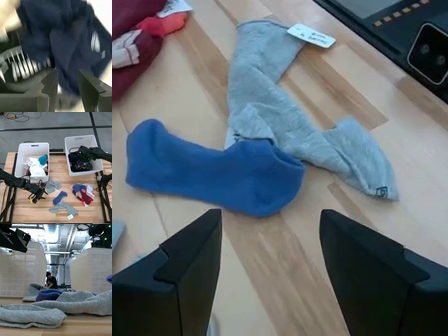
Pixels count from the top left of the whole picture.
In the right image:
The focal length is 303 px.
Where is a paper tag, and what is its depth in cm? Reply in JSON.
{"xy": [310, 37], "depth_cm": 33.3}
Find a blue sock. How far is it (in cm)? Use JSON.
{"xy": [210, 173], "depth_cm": 25.0}
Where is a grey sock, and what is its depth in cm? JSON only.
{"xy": [294, 121], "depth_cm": 26.8}
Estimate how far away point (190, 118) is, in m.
0.308
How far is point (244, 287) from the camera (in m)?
0.218
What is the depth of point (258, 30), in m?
0.334
